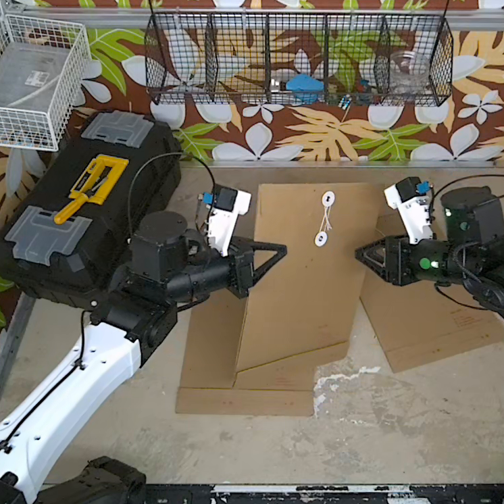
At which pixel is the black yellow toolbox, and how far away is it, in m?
(56, 245), 0.857 m
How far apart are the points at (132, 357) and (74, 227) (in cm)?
42.0
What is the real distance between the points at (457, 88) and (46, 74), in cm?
84.1
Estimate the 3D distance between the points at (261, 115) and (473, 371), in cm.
70.5
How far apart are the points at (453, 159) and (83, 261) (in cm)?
91.3
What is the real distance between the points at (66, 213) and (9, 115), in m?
0.193
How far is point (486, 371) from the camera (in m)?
0.916
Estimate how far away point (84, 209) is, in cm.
89.8
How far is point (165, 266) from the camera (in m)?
0.576
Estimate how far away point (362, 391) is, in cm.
88.5
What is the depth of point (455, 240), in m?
0.612
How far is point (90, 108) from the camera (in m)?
1.136
